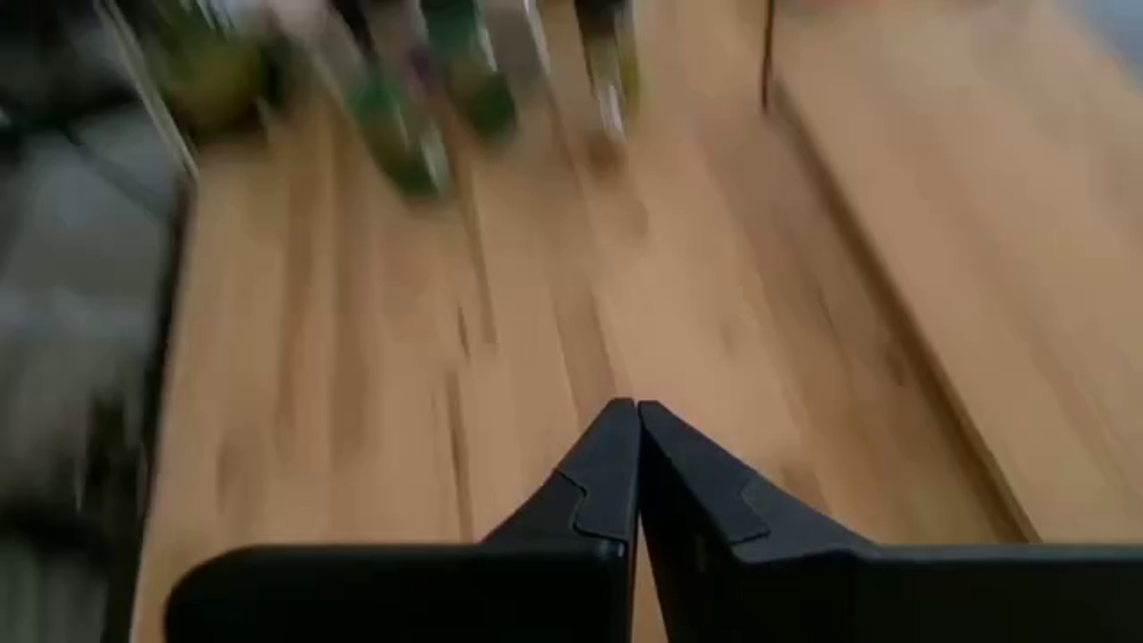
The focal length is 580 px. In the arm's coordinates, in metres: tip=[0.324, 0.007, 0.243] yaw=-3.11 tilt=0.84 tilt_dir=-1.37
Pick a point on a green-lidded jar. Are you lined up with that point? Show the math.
Green-lidded jar: at (483, 99)
Spot straight below the gripper: (683, 550)
Error right in the picture ≈ -0.132 m
Error up in the picture ≈ 0.340 m
Picture right, in the arm's axes = (cos(yaw), sin(yaw)) = (cos(-3.11), sin(-3.11)) = (-1.000, -0.032)
Picture up, in the arm's axes = (-sin(yaw), cos(yaw)) = (0.032, -1.000)
Move = error right · picture right + error up · picture up = -0.132 · (-1.000, -0.032) + 0.340 · (0.032, -1.000) = (0.143, -0.336) m
Target = tip + move = (0.324, 0.007) + (0.143, -0.336) = (0.467, -0.329) m
Distance to move = √(0.143² + (-0.336)²) = 0.365 m
Lined up (within 0.02 m)? 0.365 ≥ 0.02, so no
